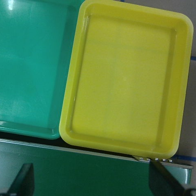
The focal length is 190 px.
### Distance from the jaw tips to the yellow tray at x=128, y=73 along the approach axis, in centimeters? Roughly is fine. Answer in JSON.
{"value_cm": 29}

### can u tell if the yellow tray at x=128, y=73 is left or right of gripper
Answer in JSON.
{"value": "right"}

